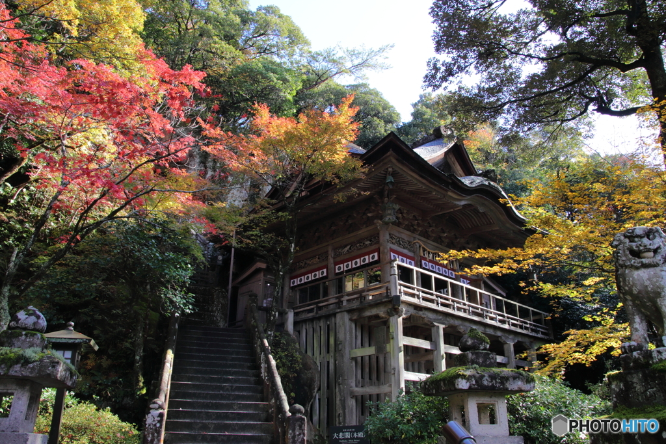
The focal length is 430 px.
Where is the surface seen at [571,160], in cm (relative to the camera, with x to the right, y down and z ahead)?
(1109, -287, 2008)

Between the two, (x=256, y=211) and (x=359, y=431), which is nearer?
(x=359, y=431)

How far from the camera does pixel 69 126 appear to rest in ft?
28.2

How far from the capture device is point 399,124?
31.2 m

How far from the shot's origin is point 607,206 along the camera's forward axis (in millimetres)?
8352

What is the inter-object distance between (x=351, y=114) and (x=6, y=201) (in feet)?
28.9

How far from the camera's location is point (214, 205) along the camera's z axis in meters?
13.5

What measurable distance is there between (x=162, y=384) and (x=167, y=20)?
2015 cm

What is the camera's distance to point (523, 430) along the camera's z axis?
6.27 metres

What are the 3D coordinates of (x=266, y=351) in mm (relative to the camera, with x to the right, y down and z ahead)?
(-1466, 2874, 9586)

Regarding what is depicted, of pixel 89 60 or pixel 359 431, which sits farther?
pixel 89 60

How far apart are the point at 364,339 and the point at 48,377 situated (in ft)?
27.8

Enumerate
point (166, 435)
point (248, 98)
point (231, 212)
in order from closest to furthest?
point (166, 435), point (231, 212), point (248, 98)

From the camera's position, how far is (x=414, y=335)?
42.8ft

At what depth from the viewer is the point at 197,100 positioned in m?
21.9

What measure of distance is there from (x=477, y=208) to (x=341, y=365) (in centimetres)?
632

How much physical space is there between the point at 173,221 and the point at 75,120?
387 centimetres

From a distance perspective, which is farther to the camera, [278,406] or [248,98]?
[248,98]

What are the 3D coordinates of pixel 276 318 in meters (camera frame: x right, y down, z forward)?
(-1.50, 2.56, 11.48)

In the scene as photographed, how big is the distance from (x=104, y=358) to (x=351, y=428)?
647cm

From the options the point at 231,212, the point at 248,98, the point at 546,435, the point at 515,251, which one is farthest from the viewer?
the point at 248,98

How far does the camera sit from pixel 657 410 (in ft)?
12.6

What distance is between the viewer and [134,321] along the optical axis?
11023 millimetres
